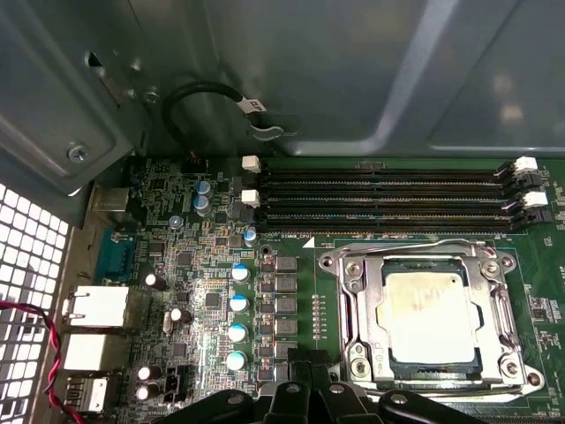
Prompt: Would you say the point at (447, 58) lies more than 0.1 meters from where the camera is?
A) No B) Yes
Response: B

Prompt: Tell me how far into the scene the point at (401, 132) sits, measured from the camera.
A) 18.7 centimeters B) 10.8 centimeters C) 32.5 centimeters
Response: A

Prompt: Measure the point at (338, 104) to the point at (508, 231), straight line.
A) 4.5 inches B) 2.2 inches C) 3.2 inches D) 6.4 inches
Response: A

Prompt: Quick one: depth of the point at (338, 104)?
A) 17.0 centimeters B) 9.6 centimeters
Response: A

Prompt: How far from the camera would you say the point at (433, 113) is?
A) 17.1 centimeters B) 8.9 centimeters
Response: A

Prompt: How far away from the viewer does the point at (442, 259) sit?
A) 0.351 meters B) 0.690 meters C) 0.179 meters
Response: C

